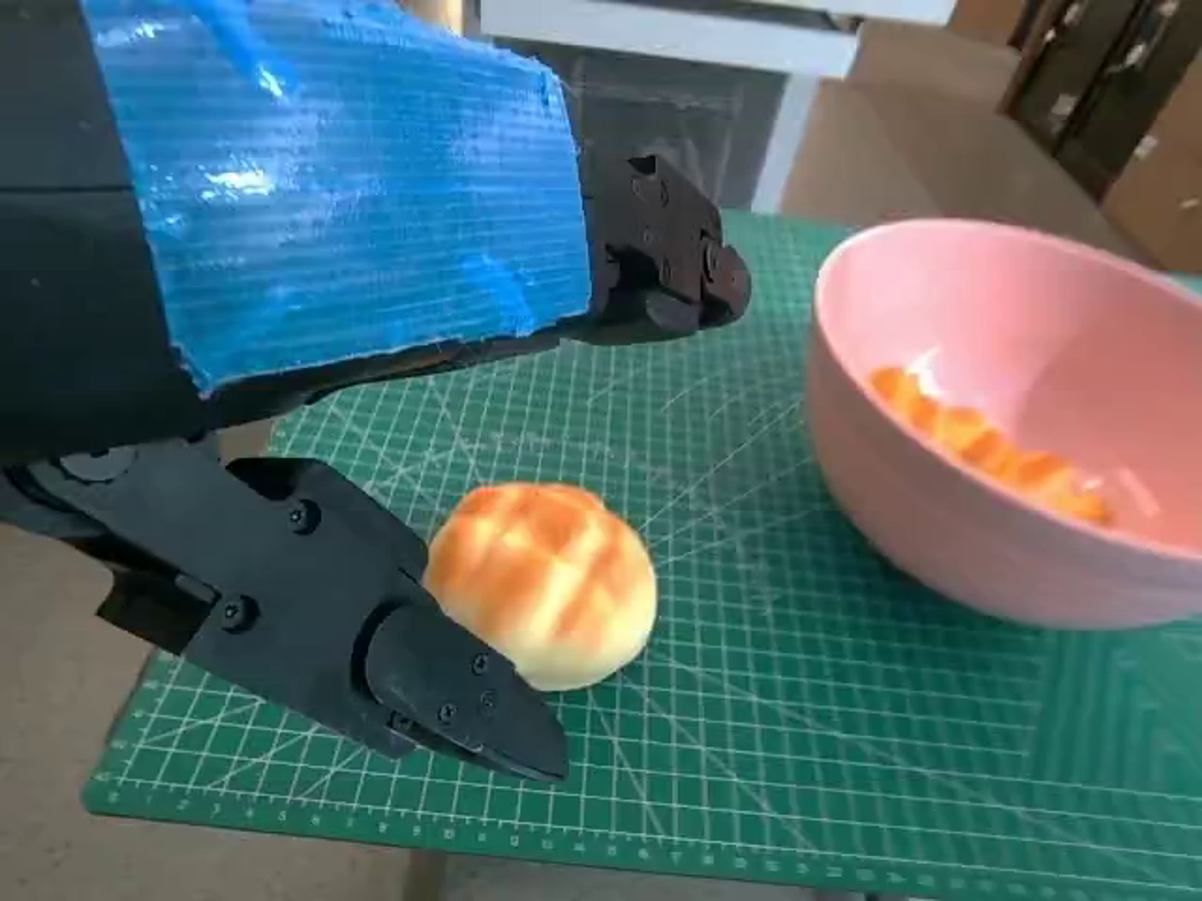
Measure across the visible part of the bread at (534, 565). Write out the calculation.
Real size ≈ 7.7 cm
Endpoints: (460, 505), (639, 652)
Size in pixels = √((639 − 460)² + (652 − 505)²) = 232 px
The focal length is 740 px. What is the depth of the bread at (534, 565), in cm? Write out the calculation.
Distance from the camera = focal length × real size ÷ size in pixels = 740 × 7.7 ÷ 232 = 24.6 cm
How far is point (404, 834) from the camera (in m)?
0.214
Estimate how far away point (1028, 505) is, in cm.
20.9
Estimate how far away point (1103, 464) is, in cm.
32.0
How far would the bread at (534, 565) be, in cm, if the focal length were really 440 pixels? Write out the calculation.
Distance from the camera = focal length × real size ÷ size in pixels = 440 × 7.7 ÷ 232 = 14.6 cm
